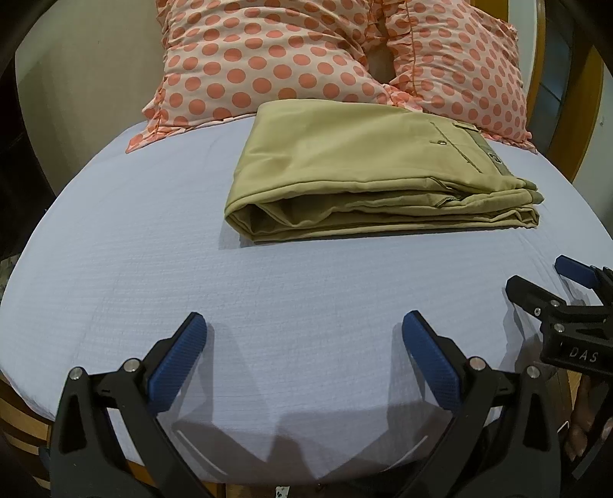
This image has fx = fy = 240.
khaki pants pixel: [364, 172]
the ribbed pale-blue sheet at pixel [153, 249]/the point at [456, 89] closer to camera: The ribbed pale-blue sheet at pixel [153, 249].
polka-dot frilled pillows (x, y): [249, 58]
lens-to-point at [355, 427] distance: 3 inches.
